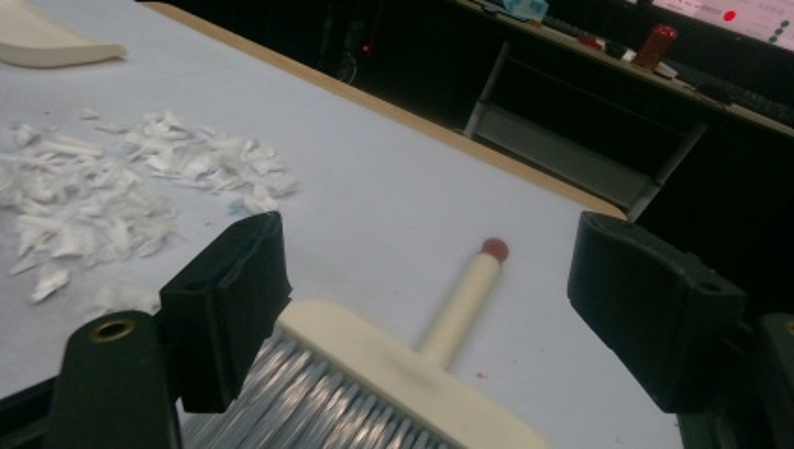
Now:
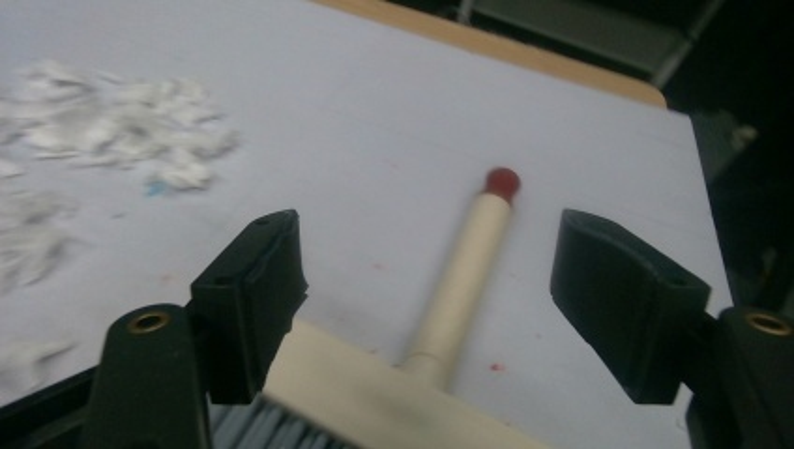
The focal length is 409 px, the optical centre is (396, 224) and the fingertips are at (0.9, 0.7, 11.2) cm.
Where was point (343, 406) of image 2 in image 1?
[363, 357]
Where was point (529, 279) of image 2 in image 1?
[509, 321]
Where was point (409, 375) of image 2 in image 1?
[420, 355]
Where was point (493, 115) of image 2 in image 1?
[490, 203]
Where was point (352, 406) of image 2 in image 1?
[372, 359]
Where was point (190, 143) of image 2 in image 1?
[264, 183]
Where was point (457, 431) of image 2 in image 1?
[453, 399]
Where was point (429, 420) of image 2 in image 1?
[434, 384]
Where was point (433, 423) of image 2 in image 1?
[436, 387]
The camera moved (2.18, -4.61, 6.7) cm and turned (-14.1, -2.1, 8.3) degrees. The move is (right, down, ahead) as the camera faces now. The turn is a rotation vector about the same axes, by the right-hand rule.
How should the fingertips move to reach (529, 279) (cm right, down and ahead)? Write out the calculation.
In image 1: (509, 321)
Lens distortion: small
With the camera's turn undone = (509, 321) rotated by (14.1, 2.1, -8.3) degrees = (528, 201)
Disparity in y = 201 − 279 = -78 px
Pixels from centre = 201 − 224 = -23 px
Depth = (focal length × move down − pixels from centre × move ahead) / disparity = (409 × (-4.61) − (-23) × 6.7) / (-78) = (-1885.49 − (-154.1)) / (-78) = -1731.39 / (-78) = 22.2 cm
Right of the camera = (x − centre x) × depth / focal length = (529 − 396) × 22.2 / 409 = 7.2 cm
Down from the camera = (y − centre y) × depth / focal length = (279 − 224) × 22.2 / 409 = 3.0 cm
From the fingertips = (right, down, depth) − fingertips = (7.2, 3.0, 22.2) − (0.9, 0.7, 11.2) = (6.3, 2.3, 11.0) cm
Is that point where the fingertips would close? no
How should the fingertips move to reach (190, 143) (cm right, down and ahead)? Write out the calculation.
In image 1: (264, 183)
Lens distortion: small
With the camera's turn undone = (264, 183) rotated by (14.1, 2.1, -8.3) degrees = (262, 98)
Disparity in x = 262 − 190 = 72 px
Pixels from centre = 262 − 396 = -134 px
Depth = (focal length × move right − pixels from centre × move ahead) / disparity = (409 × 2.18 − (-134) × 6.7) / 72 = (891.62 − (-897.8)) / 72 = 1789.42 / 72 = 24.9 cm
Right of the camera ≈ -12.7 cm
Down from the camera ≈ -5.0 cm
From the fingertips = (right, down, depth) − fingertips = (-12.7, -5.0, 24.9) − (0.9, 0.7, 11.2) = (-13.6, -5.7, 13.7) cm
Is that point where the fingertips would close? no
